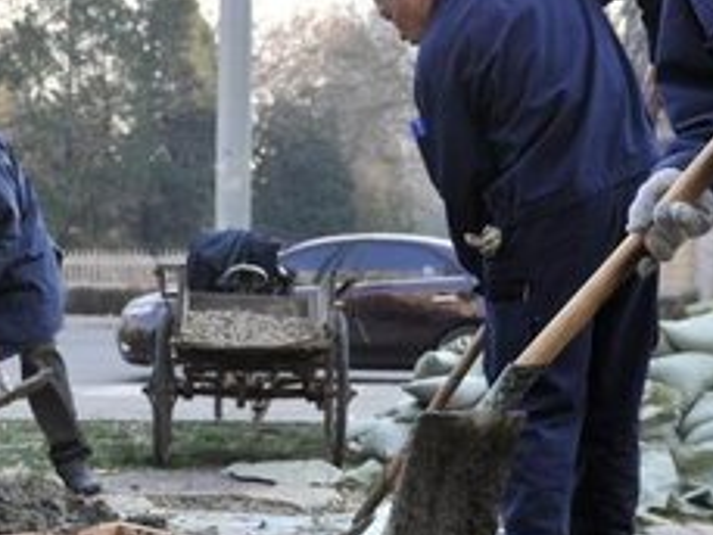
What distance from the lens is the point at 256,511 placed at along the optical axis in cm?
615

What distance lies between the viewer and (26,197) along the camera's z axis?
20.5 ft

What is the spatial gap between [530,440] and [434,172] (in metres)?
0.89

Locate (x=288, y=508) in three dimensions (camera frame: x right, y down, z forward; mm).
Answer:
(-290, 1010, 6278)

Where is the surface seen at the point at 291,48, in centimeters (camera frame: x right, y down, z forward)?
(-197, -653, 4483)

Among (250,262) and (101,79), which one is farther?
(101,79)

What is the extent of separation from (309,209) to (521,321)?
31497 millimetres

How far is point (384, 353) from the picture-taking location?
45.2ft

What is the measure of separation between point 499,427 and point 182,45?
3488cm

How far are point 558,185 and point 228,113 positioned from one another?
6.82 metres

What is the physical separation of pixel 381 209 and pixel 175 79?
6964 mm

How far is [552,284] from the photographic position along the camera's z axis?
4.09 metres

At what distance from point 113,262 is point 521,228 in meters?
26.4

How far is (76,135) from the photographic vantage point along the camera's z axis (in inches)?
1403

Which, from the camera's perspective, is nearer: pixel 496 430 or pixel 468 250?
pixel 496 430

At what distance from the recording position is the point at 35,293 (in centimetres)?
620

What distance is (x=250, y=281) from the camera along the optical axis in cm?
879

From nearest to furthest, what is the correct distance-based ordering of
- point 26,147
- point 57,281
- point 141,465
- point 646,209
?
point 646,209 < point 57,281 < point 141,465 < point 26,147

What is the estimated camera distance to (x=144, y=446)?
852 cm

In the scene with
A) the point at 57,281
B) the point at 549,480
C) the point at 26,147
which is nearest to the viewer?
the point at 549,480

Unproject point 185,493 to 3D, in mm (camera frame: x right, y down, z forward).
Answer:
(-764, 1006, 6643)

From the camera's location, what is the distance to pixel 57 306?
6.34 meters

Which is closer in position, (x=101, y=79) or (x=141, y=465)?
(x=141, y=465)
